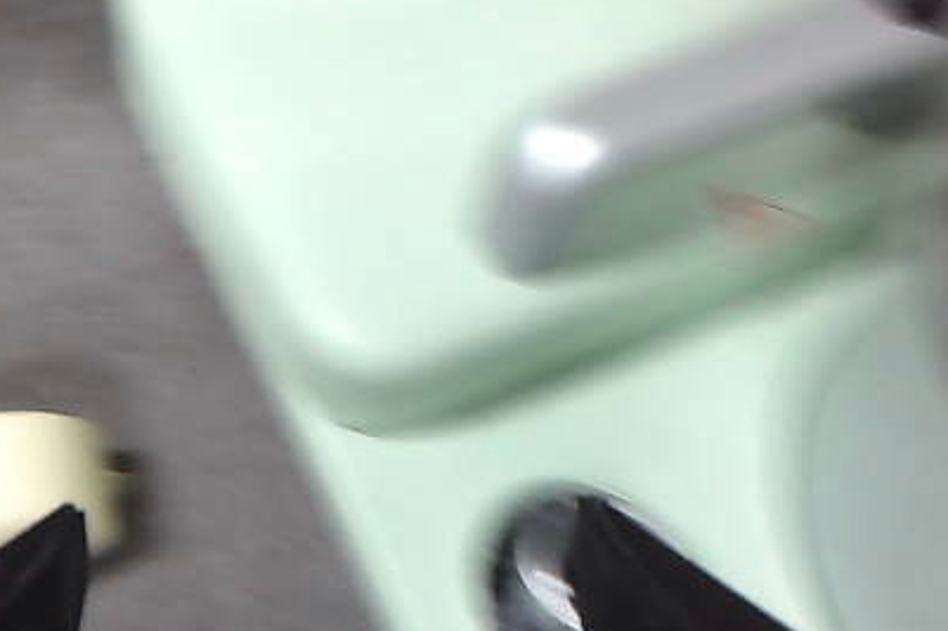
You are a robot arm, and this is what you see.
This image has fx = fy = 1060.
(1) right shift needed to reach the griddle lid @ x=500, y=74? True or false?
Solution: true
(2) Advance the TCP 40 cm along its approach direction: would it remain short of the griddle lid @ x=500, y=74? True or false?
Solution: false
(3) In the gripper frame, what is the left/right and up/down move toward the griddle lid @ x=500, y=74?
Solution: right 4.6 cm; up 2.0 cm
